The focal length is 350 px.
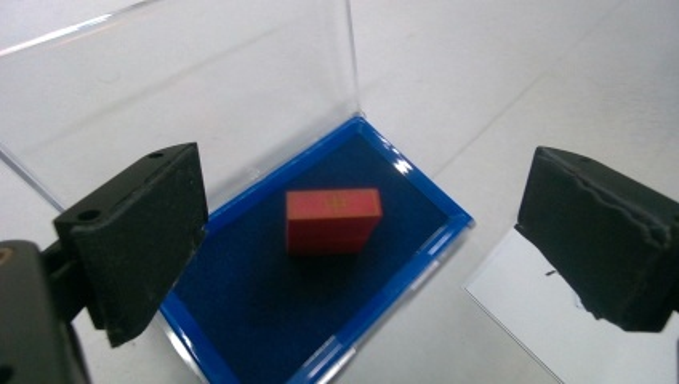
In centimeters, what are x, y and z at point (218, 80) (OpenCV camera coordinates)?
(-7.4, -6.8, 21.3)

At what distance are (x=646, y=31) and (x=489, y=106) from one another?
0.660 ft

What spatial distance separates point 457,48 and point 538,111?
7.4 cm

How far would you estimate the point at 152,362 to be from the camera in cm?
13.9

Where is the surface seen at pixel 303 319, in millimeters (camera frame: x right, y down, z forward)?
(-15, 52, 141)

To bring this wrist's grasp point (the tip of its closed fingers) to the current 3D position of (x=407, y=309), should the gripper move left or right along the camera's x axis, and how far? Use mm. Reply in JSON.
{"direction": "right", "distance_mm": 27}

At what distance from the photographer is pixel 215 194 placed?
0.583ft

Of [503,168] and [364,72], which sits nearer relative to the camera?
[503,168]

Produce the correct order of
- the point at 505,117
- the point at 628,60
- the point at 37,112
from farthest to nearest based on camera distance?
the point at 628,60, the point at 505,117, the point at 37,112

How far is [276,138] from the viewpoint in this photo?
7.83 inches

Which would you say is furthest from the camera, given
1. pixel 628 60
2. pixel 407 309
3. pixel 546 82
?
pixel 628 60

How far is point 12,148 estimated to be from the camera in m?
0.174

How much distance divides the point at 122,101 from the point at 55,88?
3.7 cm

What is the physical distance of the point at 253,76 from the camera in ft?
0.716

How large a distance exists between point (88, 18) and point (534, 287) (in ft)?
1.030

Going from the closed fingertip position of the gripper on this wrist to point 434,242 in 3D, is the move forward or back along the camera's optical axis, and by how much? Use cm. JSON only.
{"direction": "forward", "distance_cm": 5.7}

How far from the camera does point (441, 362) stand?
0.504 feet

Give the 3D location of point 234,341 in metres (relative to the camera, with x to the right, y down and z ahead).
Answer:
(-0.041, 0.058, 0.134)

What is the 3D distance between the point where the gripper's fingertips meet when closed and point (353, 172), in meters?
0.070

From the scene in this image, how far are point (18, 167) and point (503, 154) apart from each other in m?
0.264

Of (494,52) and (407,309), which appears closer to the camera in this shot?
(407,309)

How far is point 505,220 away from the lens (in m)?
0.193

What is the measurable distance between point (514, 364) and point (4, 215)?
24.3cm

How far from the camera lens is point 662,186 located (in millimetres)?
220

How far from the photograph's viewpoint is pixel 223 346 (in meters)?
0.133

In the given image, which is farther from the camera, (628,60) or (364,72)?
(628,60)

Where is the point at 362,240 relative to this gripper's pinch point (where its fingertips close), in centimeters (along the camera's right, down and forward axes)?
(0.5, 2.4, 3.4)
